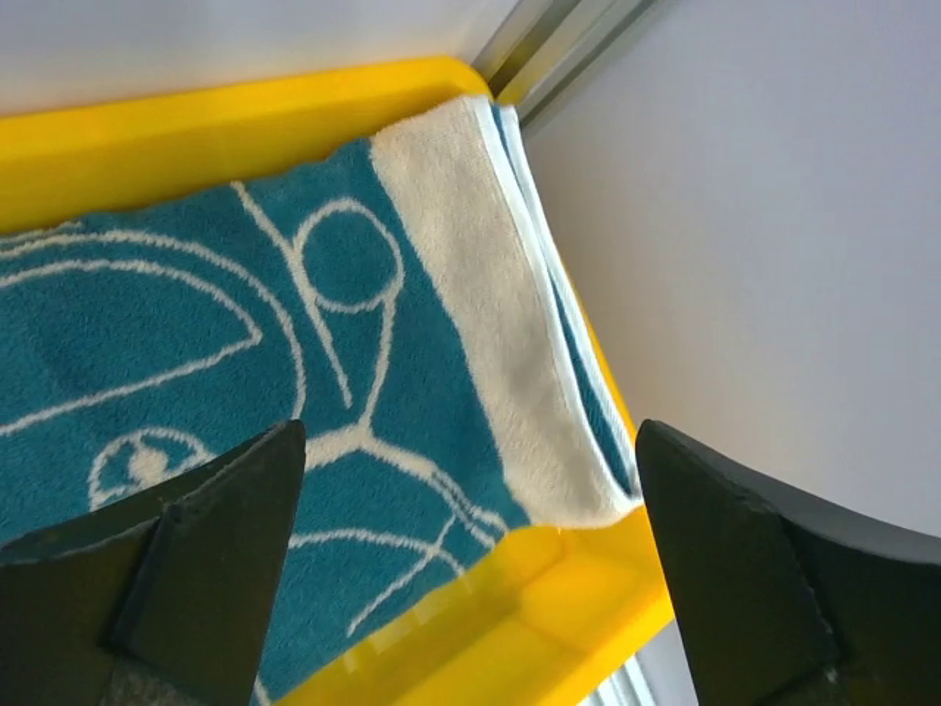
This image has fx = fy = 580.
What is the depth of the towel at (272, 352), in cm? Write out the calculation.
True size: about 17.7 cm
Opposite edges: (221, 185), (360, 638)
Size in the image = sqrt((360 - 221)^2 + (638 - 185)^2) = 474 px
Depth = focal length * true size / size in the image = 580 * 17.7 / 474 = 21.7 cm
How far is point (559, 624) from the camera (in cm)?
24.0
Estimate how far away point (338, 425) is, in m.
0.221
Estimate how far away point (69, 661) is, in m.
0.064
